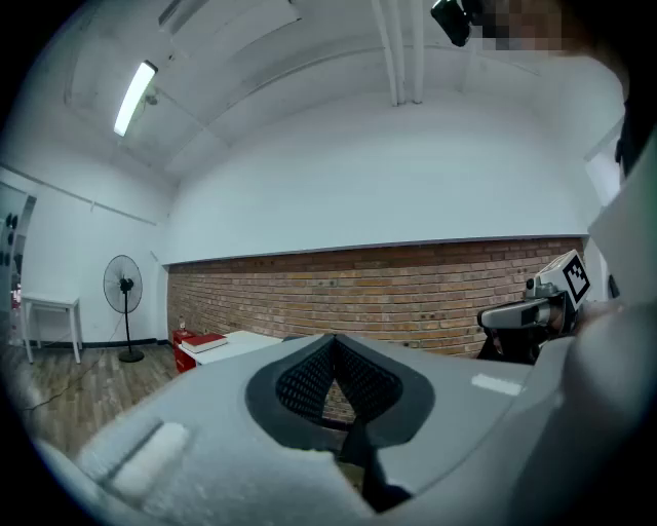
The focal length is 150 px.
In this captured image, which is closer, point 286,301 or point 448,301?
point 448,301

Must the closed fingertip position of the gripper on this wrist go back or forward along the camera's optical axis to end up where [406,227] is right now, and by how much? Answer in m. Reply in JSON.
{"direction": "forward", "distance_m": 0.741}

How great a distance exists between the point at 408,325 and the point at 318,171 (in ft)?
4.140

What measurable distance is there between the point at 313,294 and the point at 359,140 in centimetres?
123.5

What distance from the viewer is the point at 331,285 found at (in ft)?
3.556

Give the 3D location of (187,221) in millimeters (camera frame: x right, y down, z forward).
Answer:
(-2062, -569, 1735)

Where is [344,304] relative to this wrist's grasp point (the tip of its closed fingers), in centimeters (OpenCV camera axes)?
(9.0, 24.7, 92.1)

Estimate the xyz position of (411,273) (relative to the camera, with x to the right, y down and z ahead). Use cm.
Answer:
(52.2, 8.4, 93.0)

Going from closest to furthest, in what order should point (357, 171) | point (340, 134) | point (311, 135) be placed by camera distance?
point (357, 171) → point (340, 134) → point (311, 135)

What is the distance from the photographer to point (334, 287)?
107.4 cm

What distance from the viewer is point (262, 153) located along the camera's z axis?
137.9cm

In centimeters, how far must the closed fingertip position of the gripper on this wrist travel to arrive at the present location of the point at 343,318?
97.4

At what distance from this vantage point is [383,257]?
3.288 ft

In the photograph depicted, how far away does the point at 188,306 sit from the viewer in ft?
5.421

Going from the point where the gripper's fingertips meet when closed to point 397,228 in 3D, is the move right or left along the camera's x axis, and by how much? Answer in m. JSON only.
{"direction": "right", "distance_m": 0.393}

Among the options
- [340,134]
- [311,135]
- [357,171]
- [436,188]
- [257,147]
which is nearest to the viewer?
[436,188]

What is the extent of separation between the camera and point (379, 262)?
1.006 m

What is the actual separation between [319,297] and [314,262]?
0.261m

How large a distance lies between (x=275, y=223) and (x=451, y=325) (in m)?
1.425

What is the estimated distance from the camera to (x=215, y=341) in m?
0.822

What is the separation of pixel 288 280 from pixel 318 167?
3.013 feet

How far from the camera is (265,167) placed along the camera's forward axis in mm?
1312

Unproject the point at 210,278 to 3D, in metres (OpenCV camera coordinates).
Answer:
(-1.383, 0.212, 1.536)

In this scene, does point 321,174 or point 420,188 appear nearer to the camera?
point 420,188

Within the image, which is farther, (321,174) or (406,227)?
(321,174)

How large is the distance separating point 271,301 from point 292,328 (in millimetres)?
282

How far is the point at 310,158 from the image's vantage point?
3.742 feet
